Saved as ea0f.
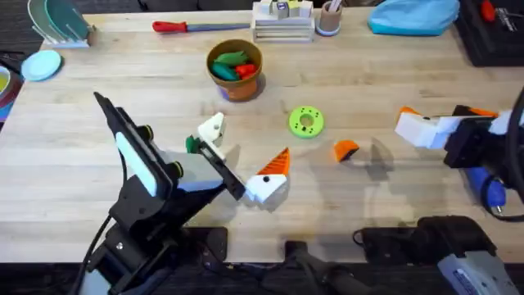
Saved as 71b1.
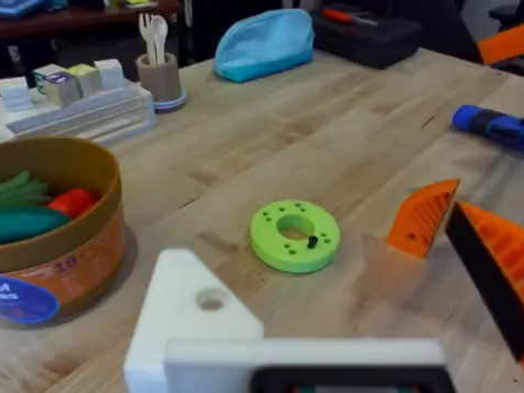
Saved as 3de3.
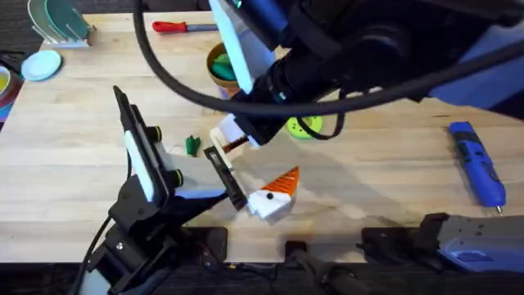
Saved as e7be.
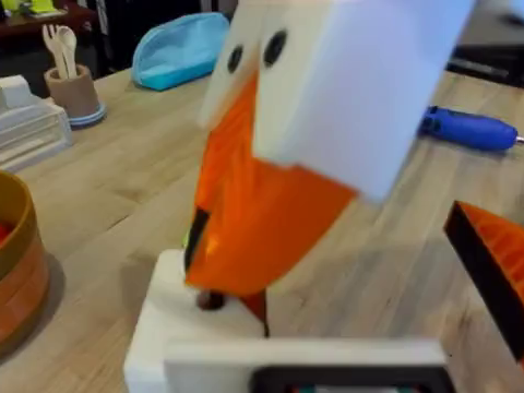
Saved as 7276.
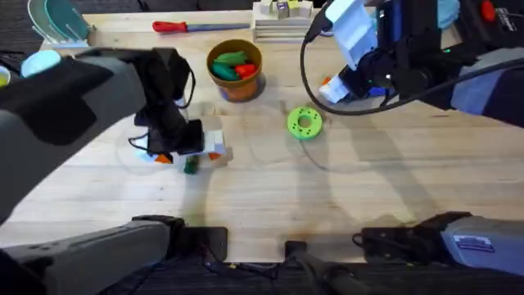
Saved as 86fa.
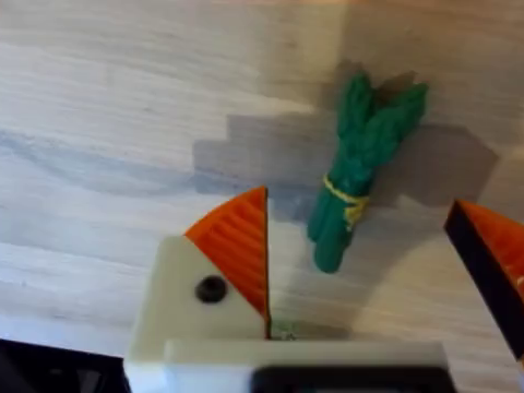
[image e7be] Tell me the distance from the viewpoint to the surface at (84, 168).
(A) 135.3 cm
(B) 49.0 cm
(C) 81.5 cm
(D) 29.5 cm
B
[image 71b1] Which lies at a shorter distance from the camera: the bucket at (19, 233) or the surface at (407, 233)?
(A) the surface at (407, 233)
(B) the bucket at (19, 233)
B
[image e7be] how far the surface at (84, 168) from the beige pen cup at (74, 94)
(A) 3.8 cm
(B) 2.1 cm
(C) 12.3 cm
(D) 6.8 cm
C
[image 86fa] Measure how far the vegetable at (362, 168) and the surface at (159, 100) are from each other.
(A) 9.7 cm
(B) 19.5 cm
A
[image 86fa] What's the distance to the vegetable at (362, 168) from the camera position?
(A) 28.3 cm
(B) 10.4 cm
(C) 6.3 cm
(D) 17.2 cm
D
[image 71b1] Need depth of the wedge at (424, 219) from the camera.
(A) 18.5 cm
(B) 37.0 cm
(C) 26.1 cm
B
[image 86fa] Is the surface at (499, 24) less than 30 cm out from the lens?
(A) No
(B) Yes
B
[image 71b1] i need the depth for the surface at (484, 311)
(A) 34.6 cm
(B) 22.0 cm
A
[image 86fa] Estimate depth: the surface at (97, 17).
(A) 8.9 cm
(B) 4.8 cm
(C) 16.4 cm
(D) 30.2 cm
C
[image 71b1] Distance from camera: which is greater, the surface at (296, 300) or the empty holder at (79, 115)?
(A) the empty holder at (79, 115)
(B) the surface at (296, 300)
A
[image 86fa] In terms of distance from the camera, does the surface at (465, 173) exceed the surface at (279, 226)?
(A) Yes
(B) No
B
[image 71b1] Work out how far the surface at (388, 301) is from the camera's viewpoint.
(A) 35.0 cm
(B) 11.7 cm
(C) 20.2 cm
A
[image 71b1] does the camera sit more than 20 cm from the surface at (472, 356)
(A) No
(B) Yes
B
